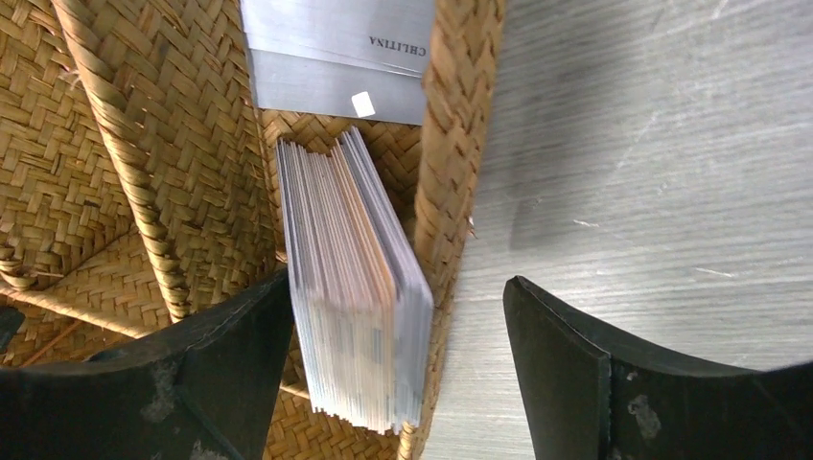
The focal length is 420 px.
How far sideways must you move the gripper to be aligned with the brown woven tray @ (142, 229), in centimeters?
left by 7.8

